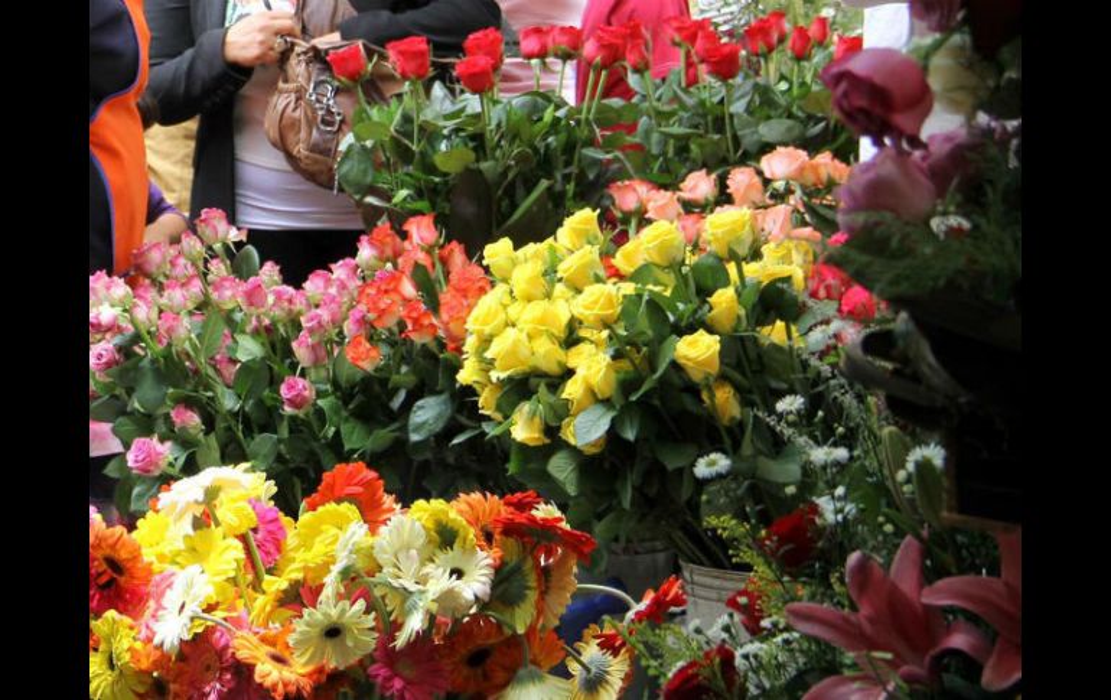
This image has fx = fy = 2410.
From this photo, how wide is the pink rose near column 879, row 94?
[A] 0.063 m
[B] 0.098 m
[A] 0.063 m

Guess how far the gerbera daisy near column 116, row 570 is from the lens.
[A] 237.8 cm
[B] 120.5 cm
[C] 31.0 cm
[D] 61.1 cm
[A] 237.8 cm

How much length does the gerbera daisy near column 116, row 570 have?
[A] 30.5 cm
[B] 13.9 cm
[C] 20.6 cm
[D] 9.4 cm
[D] 9.4 cm

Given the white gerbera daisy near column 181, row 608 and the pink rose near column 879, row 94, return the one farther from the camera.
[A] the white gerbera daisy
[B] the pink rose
[A] the white gerbera daisy

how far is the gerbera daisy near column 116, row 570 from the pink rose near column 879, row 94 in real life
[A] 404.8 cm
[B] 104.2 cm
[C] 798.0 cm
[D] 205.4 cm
[B] 104.2 cm

